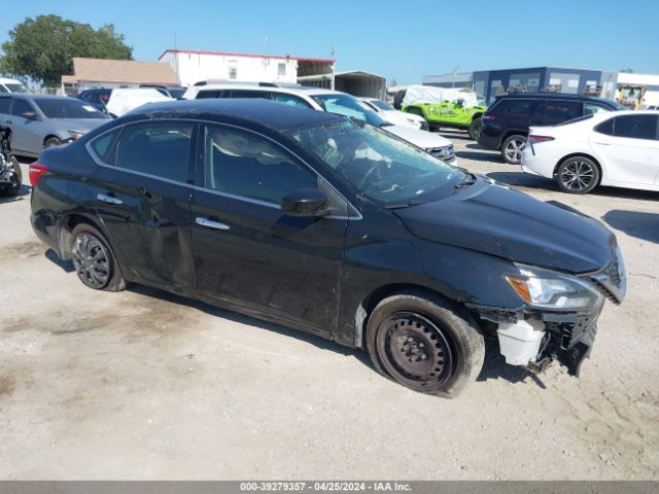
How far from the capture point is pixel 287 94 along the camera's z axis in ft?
32.4

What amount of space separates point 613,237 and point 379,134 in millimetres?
1976

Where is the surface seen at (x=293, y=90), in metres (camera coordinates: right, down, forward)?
(-0.69, -3.06, 10.20)

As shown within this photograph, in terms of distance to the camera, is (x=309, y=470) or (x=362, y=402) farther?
(x=362, y=402)

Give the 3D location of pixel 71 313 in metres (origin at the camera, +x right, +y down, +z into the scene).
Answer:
(-2.20, 0.57, 4.47)

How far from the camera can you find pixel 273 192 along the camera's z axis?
3.56m

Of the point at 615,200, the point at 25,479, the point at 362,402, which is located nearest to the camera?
the point at 25,479

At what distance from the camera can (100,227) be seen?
4492mm

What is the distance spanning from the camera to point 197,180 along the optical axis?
3.85m

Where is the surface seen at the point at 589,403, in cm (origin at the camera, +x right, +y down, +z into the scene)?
(164, 99, 330)

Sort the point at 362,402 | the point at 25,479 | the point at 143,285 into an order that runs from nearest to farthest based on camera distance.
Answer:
the point at 25,479, the point at 362,402, the point at 143,285

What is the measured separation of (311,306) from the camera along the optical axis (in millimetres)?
3531

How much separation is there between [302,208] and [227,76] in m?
49.5

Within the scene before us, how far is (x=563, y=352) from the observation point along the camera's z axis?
10.6 ft

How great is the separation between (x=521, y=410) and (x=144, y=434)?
2249 mm

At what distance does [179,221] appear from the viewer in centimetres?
391

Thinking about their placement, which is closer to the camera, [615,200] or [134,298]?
[134,298]

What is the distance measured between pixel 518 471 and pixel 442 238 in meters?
1.32

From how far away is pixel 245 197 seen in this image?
364 cm

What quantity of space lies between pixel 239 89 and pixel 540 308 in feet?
29.1

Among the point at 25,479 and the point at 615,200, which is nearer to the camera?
the point at 25,479

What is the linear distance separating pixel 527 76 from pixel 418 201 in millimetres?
77594

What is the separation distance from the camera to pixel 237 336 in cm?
408
